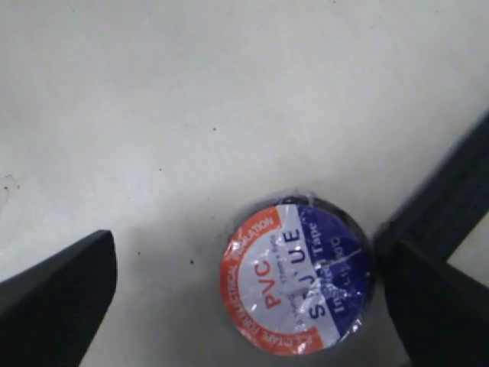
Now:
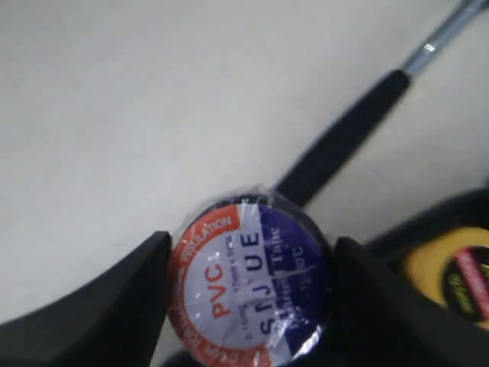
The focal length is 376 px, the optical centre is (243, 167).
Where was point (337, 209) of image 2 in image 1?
out of view
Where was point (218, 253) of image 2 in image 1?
moved
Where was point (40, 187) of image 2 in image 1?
[81, 174]
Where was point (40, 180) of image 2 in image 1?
[81, 164]
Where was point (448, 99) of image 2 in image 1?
out of view
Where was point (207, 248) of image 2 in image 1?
moved
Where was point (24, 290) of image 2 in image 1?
hidden
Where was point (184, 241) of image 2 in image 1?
moved
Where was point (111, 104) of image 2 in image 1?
[183, 56]
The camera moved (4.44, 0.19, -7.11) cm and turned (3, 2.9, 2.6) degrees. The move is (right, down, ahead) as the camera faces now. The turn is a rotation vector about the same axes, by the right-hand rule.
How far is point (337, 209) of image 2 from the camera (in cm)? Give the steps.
In image 1: out of view, so can't triangulate
Depth by eye ≈ 22.7 cm
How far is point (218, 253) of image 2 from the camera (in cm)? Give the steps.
In image 1: it moved, so can't triangulate
Depth by eye ≈ 10.8 cm
